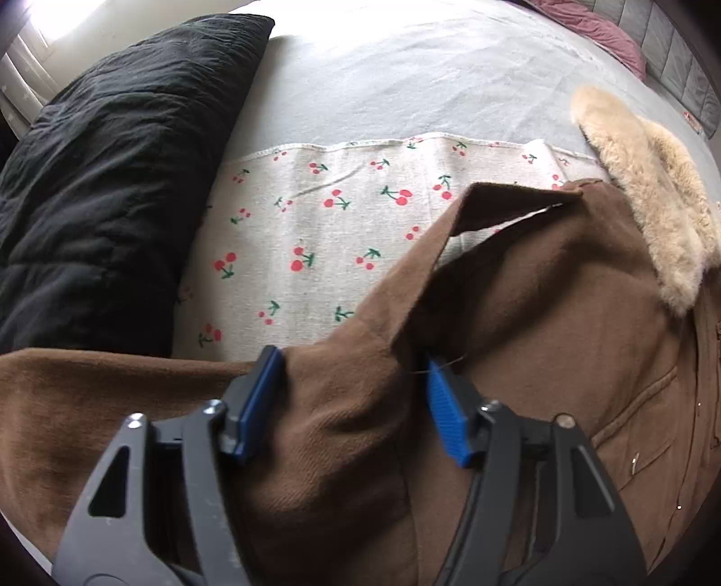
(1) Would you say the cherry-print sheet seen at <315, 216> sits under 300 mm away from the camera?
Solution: yes
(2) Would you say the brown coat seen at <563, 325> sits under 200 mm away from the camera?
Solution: yes
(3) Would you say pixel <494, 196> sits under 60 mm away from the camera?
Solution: no
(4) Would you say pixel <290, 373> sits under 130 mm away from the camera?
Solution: yes
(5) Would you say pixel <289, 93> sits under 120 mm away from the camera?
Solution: no
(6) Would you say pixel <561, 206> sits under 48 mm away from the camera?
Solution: no
